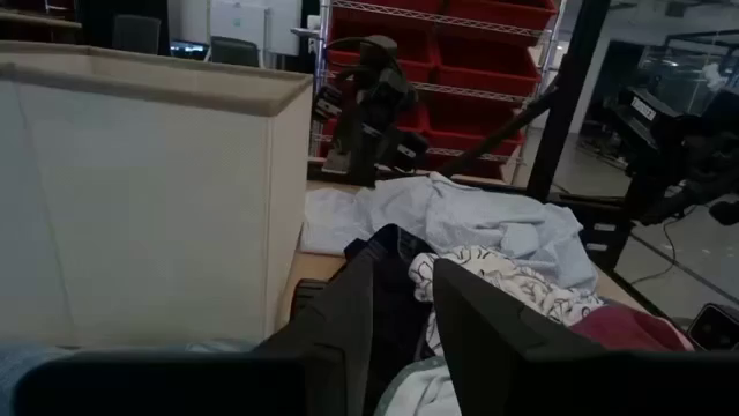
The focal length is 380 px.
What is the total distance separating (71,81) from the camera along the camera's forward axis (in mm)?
196

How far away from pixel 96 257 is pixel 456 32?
2131 millimetres

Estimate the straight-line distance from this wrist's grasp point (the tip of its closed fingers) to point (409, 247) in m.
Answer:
0.320

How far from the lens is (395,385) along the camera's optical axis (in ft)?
0.777

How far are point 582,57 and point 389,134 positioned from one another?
43.3cm

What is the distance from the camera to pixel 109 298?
9.96 inches

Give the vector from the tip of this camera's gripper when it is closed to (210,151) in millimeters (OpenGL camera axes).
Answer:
(-103, 53, -105)

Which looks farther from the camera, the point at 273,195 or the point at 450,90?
the point at 450,90

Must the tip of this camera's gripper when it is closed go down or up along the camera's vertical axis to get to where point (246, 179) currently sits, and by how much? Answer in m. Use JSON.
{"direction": "up", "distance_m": 0.038}

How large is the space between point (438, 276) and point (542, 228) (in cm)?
44.7

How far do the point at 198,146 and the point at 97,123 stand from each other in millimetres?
54

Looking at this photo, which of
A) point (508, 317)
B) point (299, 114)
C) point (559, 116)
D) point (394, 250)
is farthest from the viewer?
point (559, 116)

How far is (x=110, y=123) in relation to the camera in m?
0.204

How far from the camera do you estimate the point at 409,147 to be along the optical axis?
1.899ft

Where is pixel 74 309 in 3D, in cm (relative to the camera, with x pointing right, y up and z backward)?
(-20.6, -6.7, -25.6)

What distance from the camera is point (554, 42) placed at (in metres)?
1.975

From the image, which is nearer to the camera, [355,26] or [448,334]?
[448,334]

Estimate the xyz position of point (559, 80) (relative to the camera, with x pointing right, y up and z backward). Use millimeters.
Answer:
(360, 253, -715)

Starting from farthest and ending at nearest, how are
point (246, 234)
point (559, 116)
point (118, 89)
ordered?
point (559, 116), point (246, 234), point (118, 89)

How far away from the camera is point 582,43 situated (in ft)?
2.257

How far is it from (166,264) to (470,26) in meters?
2.111

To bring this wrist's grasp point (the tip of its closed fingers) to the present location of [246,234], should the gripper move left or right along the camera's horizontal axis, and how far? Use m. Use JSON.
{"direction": "left", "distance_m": 0.091}

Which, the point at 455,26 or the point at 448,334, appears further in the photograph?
the point at 455,26

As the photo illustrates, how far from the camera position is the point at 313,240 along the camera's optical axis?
482 mm

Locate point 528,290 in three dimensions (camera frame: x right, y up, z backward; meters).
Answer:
(0.136, -0.069, -0.325)

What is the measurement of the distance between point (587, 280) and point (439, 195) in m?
0.220

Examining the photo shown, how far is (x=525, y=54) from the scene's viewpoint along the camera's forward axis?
2059 mm
